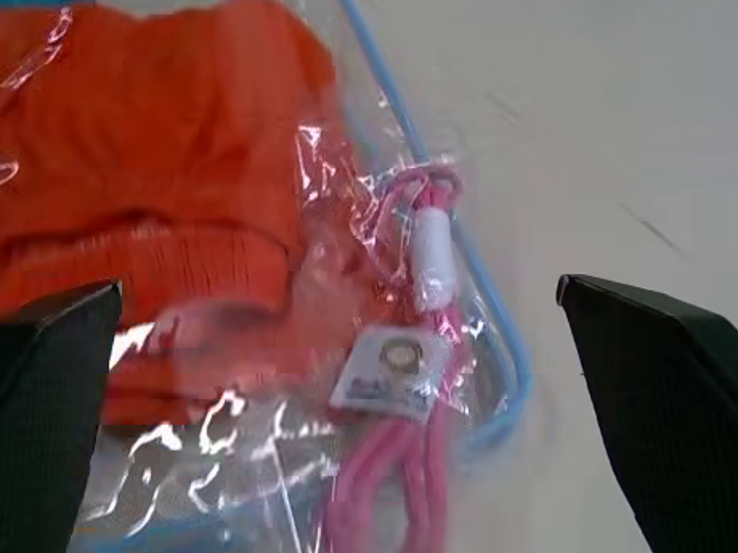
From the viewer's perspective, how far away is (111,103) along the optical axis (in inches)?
7.60

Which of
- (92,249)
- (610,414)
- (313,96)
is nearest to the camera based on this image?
(610,414)

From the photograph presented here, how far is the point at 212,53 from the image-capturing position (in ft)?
0.693

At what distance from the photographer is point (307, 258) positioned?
0.185 meters

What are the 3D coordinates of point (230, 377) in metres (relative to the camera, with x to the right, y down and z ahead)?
(-0.036, 0.026, 0.161)

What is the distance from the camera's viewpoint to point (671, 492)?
0.252ft

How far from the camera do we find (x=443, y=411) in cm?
17.2

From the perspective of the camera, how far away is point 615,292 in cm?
9.1

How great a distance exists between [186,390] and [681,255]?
213 millimetres

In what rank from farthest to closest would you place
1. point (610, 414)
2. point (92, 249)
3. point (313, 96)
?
point (313, 96), point (92, 249), point (610, 414)

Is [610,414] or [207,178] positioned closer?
[610,414]

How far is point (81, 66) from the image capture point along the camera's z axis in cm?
20.1

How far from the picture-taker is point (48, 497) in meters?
0.071

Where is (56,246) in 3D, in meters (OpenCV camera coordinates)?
(-0.084, -0.008, 0.165)

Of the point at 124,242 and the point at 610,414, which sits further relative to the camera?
the point at 124,242

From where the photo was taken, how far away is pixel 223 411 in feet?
0.520

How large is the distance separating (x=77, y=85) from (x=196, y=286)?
0.088 metres

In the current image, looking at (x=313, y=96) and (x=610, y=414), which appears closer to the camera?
(x=610, y=414)

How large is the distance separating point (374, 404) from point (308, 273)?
0.042 meters

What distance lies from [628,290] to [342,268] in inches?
4.13

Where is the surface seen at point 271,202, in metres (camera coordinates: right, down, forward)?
(-0.028, -0.021, 0.182)

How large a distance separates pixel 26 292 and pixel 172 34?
111 millimetres
